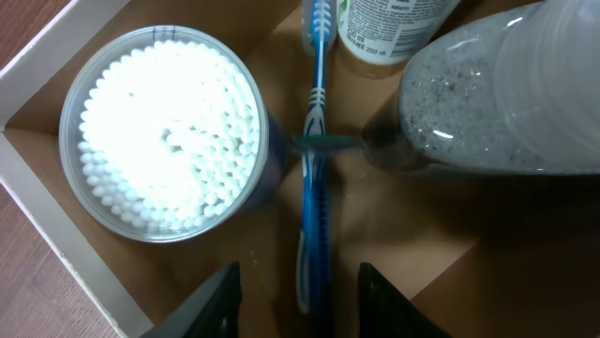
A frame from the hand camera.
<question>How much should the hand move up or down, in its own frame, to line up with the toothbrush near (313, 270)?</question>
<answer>Down 5.7 cm</answer>
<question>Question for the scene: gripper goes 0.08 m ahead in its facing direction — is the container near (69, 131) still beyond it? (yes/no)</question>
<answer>No</answer>
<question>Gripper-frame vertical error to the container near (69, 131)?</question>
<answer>Up 3.4 cm</answer>
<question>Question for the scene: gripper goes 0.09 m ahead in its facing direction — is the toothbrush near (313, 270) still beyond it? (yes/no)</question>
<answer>No</answer>
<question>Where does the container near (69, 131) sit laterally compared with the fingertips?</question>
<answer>Left 8.9 cm</answer>
